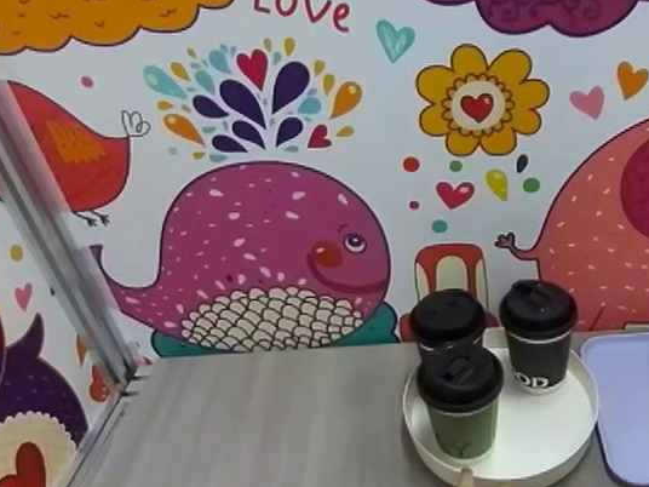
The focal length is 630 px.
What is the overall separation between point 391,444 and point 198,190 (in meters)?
0.378

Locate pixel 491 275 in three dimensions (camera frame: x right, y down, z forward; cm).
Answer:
(21.5, 4.2, 79.2)

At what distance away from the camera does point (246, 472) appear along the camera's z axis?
2.443 ft

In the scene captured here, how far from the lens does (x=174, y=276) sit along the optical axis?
34.87 inches

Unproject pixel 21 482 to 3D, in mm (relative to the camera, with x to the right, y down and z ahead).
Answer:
(-339, 275, 810)

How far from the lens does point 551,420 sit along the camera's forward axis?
0.679 meters

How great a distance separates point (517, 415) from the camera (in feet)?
2.295

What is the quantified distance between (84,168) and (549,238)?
21.98 inches

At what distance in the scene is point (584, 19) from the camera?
0.597 m

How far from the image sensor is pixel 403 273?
81.2cm

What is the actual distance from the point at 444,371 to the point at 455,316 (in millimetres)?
86

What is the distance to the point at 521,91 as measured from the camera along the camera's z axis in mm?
653

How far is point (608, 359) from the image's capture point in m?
0.734

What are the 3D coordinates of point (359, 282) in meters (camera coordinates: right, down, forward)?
(0.047, 0.051, 0.834)

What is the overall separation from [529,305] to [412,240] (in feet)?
0.574

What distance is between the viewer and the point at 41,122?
0.787m
